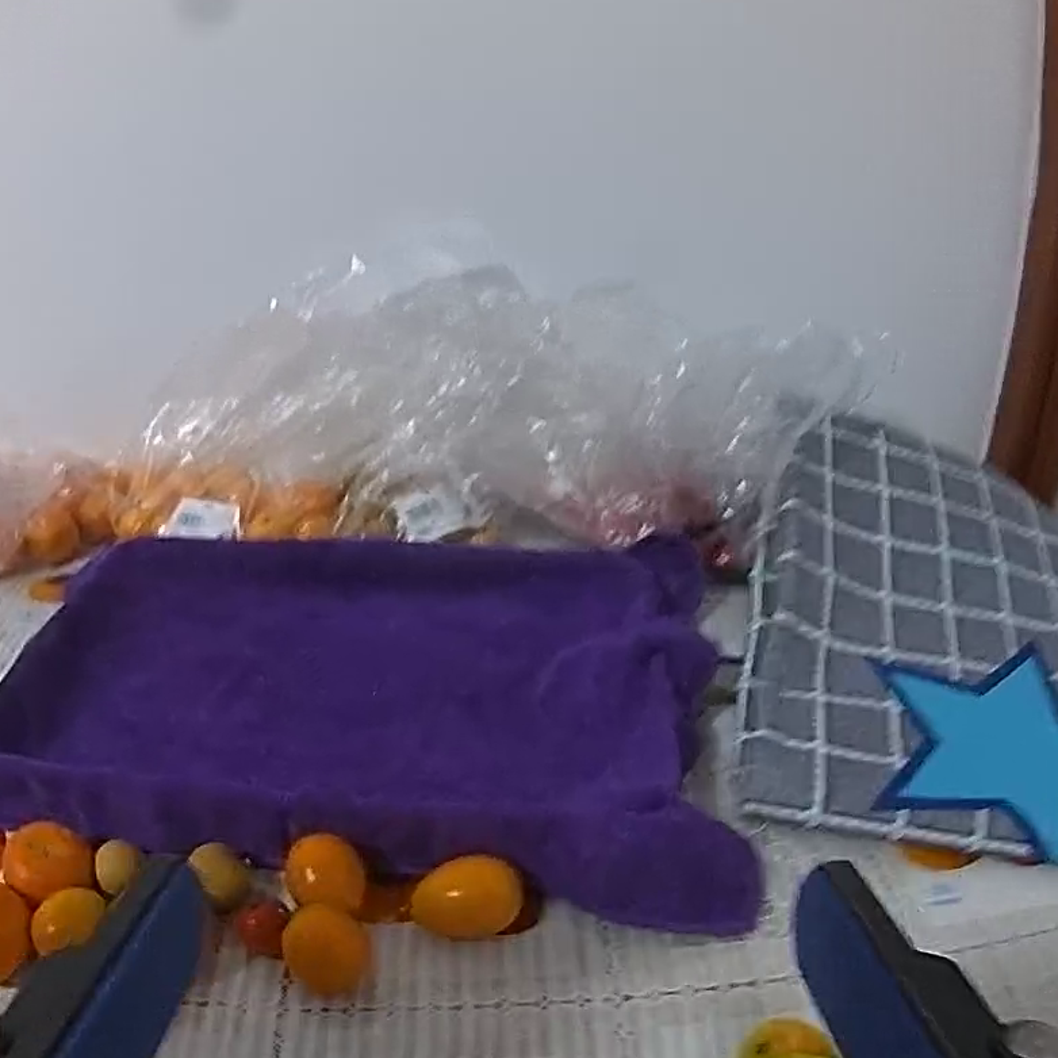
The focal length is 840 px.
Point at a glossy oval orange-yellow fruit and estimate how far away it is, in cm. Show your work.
Pixel: (472, 896)
Edges: (411, 897), (522, 897)
Apparent size = 522 - 411 = 111 px
Real size: about 4.1 cm
Depth = focal length * real size / apparent size = 840 * 4.1 / 111 = 31.0 cm
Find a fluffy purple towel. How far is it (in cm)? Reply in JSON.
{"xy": [428, 706], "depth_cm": 41.3}
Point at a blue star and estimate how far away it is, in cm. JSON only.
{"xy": [999, 744], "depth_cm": 35.5}
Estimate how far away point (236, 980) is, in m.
0.287
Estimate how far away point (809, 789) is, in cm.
34.2
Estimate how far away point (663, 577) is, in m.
0.478
